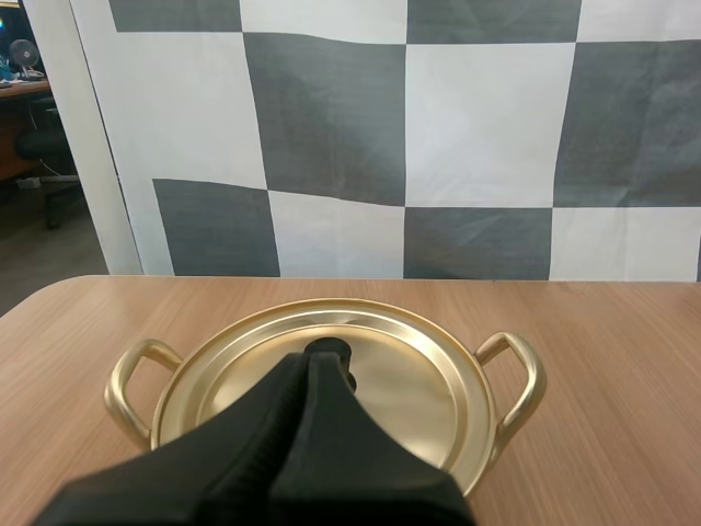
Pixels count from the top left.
If you stretched a string from the spot at pixel [146, 145] straight to the spot at pixel [305, 124], how long would it be?
Answer: Around 193 mm.
For this image, determine the depth of the spot at pixel [458, 38].
Answer: Around 394 mm.
Check whether the distance from the camera to the spot at pixel [305, 124] exceeds 740 mm.
Answer: No.
Could you check which is nearer to the camera, the spot at pixel [664, 320] or the spot at pixel [473, 431]?
Answer: The spot at pixel [473, 431].
Could you check which is nearer to the camera, the spot at pixel [582, 390] or the spot at pixel [146, 145]?
Answer: The spot at pixel [582, 390].
How far is the spot at pixel [582, 390] away from the spot at pixel [664, 320]?
Answer: Around 145 mm.
